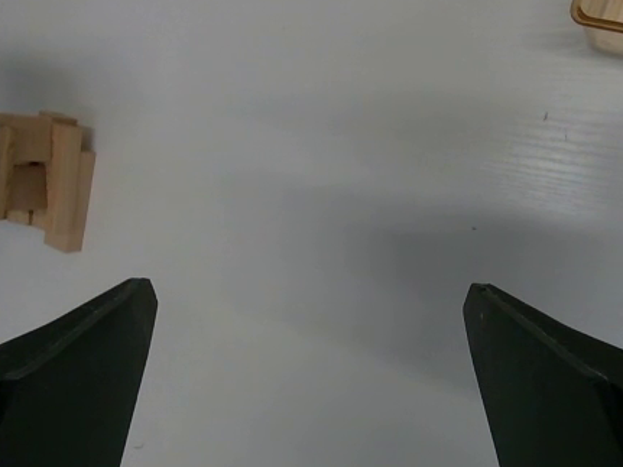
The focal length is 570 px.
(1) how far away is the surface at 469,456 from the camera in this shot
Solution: about 296 millimeters
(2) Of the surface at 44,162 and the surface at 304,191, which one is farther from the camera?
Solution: the surface at 44,162
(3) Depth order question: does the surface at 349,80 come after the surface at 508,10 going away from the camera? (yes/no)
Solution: yes
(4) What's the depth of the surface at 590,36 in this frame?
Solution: about 253 millimeters
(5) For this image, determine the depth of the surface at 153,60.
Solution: about 371 millimeters
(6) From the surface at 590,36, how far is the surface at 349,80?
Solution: about 120 millimeters
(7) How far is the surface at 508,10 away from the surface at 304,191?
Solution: about 142 millimeters
